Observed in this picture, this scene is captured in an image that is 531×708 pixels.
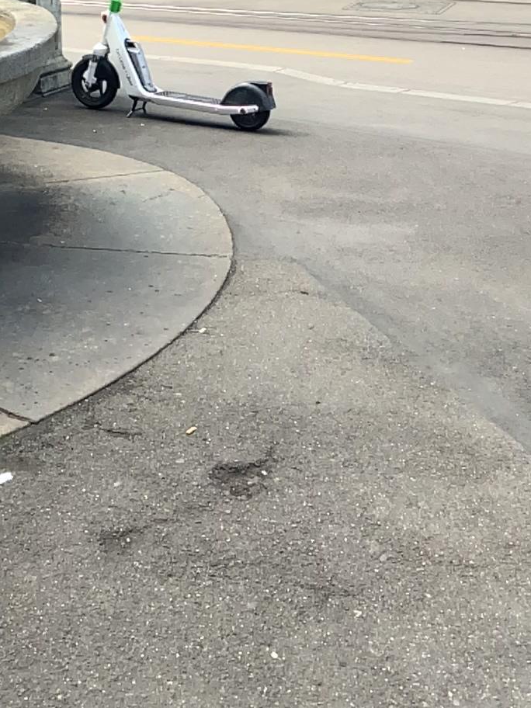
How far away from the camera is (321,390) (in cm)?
358

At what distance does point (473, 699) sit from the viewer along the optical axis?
7.69 feet

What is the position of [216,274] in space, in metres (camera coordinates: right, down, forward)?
(-0.17, -0.28, 4.39)

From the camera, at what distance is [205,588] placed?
8.67 feet

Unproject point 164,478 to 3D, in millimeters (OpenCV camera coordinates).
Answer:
(-243, 297, 3072)

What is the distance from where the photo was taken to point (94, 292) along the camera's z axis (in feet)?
13.6

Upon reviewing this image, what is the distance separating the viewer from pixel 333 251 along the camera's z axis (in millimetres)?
4697

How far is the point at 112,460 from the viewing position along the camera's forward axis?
10.3 feet

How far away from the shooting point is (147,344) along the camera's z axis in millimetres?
3783

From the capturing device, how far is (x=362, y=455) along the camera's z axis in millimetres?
3232

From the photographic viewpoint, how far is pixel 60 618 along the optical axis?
252cm
